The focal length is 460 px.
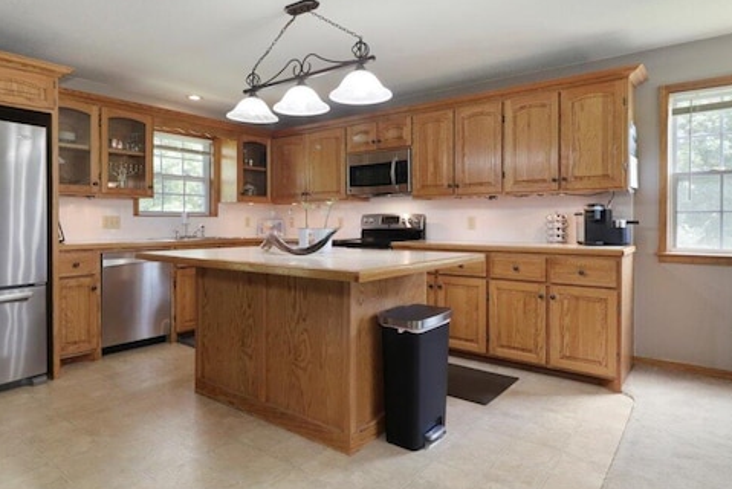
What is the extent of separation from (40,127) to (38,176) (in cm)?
34

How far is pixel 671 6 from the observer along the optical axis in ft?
9.29

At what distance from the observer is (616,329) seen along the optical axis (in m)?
3.11

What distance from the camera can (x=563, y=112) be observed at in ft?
11.6

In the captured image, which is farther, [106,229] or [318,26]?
[106,229]

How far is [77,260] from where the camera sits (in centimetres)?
359

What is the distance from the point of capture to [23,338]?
307 centimetres

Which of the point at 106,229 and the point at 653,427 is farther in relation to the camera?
the point at 106,229

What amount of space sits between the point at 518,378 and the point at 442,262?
165 cm

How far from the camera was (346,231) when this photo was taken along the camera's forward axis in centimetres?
536

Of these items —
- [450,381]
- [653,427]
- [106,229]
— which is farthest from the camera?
[106,229]

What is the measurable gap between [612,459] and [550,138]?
2.30 meters

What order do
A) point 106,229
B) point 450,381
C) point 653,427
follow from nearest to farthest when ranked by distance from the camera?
point 653,427, point 450,381, point 106,229

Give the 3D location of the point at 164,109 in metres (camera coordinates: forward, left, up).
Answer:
(4.48, 2.01, 1.35)

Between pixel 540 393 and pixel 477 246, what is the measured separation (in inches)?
45.3

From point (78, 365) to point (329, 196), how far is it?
2.81m

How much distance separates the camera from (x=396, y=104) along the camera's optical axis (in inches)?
196

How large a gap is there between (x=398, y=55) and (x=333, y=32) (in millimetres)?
668

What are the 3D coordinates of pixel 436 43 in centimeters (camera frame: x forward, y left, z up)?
(335, -51, 148)

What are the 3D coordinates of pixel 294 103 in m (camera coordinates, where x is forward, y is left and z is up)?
(2.56, 0.41, 0.80)

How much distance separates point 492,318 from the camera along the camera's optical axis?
3.63 m

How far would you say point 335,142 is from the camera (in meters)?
4.97

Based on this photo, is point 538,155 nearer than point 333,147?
Yes
